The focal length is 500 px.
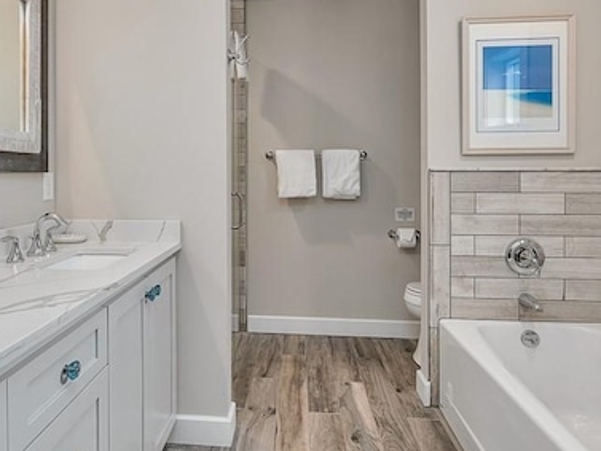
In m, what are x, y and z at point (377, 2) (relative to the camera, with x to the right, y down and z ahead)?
(0.54, -1.61, 3.64)

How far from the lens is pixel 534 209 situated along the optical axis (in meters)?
2.61

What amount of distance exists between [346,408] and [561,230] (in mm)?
1387

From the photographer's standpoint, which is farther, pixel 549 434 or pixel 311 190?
pixel 311 190

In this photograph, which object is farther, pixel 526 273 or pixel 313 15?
pixel 313 15

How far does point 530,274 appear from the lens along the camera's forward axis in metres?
2.62

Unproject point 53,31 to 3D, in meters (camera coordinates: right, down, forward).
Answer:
(-1.10, -0.87, 2.09)

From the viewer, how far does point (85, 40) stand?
211cm

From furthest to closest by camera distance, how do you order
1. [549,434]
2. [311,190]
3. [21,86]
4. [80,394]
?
[311,190] → [21,86] → [549,434] → [80,394]

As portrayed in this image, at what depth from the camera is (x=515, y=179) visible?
2.59 metres

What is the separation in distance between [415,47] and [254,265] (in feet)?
6.47

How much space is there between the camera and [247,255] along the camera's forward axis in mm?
3741

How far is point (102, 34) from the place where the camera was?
211cm

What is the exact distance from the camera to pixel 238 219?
3.67m

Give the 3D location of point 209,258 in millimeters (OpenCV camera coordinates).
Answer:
(-405, 146, 2166)

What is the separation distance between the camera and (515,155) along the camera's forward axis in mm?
2591

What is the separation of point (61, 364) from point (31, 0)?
1.59 meters

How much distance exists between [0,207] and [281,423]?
5.21ft

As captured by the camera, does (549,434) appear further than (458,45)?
No

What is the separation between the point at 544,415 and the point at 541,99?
62.8 inches

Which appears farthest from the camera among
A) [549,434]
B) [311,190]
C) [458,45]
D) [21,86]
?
[311,190]

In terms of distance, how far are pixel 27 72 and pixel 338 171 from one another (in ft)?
7.19

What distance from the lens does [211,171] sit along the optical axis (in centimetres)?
214
